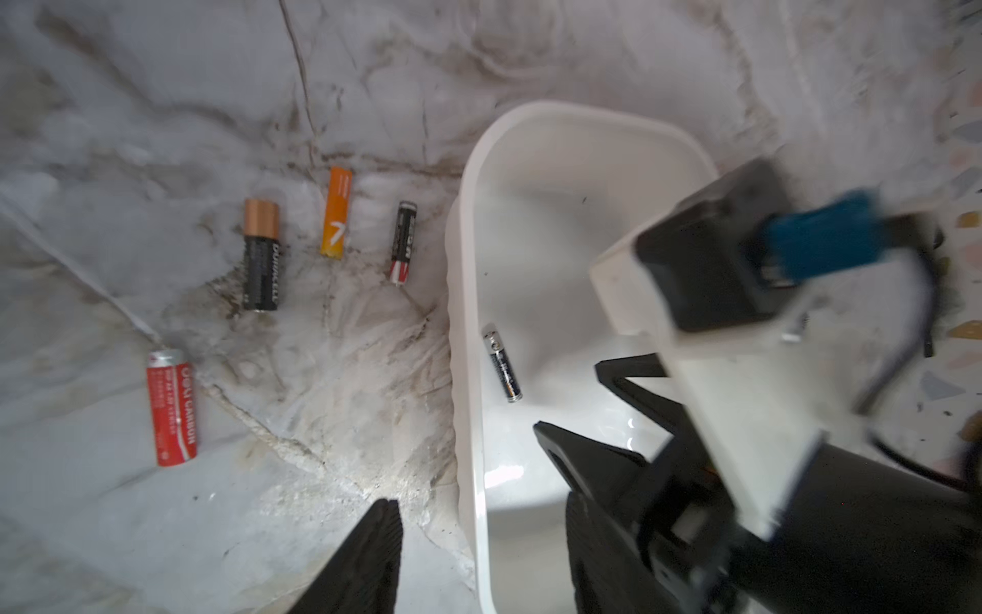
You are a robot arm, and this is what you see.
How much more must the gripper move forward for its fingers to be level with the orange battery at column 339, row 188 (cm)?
11.4 cm

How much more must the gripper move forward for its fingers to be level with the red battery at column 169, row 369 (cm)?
5.9 cm

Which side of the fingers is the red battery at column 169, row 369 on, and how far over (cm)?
Left: 13.3 cm

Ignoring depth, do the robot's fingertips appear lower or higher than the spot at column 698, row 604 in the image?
Higher

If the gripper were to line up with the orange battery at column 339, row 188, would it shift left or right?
Left

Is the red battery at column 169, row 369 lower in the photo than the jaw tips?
No

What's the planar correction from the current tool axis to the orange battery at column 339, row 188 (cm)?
Left: 7.1 cm / up: 6.6 cm

